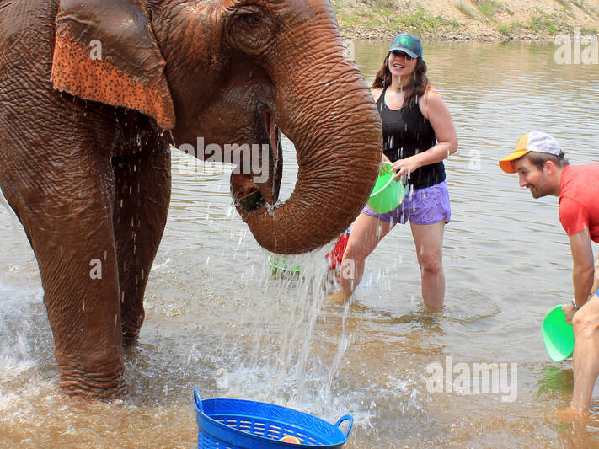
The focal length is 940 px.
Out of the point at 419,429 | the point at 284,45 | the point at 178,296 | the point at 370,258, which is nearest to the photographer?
the point at 284,45

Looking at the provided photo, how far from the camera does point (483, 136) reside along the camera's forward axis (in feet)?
42.6

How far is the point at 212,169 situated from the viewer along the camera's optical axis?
10599 millimetres

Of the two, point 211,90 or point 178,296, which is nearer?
point 211,90

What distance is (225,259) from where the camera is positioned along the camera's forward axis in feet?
24.0

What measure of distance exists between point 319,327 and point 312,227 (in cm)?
244

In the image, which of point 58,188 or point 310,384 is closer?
point 58,188

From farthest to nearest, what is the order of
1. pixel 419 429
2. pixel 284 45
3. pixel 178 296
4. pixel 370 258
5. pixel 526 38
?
pixel 526 38
pixel 370 258
pixel 178 296
pixel 419 429
pixel 284 45

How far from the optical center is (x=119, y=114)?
418cm

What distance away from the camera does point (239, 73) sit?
12.8 ft

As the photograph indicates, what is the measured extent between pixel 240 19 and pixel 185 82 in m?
0.35

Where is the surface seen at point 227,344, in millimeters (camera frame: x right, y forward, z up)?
(-432, 5649, -724)

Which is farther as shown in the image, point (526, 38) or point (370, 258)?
point (526, 38)

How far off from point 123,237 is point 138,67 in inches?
55.8

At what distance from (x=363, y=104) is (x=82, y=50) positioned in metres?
1.17

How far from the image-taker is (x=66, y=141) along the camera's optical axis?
3997 millimetres

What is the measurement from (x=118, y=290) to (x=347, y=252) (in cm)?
243

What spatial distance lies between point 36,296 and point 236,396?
1.99 m

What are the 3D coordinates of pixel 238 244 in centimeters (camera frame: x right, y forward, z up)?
(-50, 768, -17)

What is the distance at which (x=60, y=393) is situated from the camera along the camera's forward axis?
14.8 ft

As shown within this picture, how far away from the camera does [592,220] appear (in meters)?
4.98

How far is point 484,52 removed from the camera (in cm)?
3187

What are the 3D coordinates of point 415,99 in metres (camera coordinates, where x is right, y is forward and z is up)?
(0.76, 6.23, 0.82)
